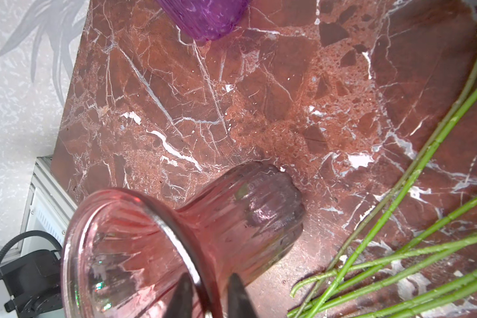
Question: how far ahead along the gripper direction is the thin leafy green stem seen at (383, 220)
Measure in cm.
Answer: About 10.0 centimeters, forward only.

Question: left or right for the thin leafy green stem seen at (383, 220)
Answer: I'm going with right.

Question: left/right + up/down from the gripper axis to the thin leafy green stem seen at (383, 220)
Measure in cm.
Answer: It's 17.1 centimeters right and 6.0 centimeters down.

